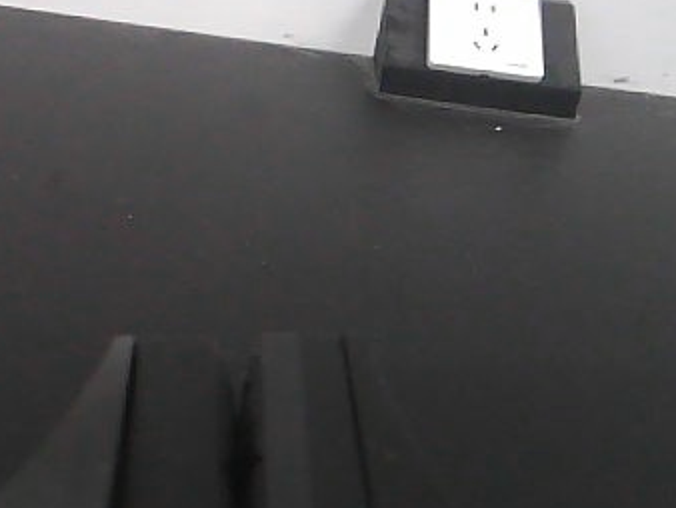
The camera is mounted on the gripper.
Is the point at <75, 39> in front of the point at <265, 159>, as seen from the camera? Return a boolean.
false
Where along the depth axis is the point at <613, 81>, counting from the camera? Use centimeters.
84.0 cm
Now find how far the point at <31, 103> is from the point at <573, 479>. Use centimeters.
40.9 cm
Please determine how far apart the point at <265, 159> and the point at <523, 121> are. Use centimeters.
22.6 cm
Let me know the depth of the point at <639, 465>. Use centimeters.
41.6 cm
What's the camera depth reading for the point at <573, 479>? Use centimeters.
40.0 cm
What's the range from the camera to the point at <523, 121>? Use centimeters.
74.0 cm
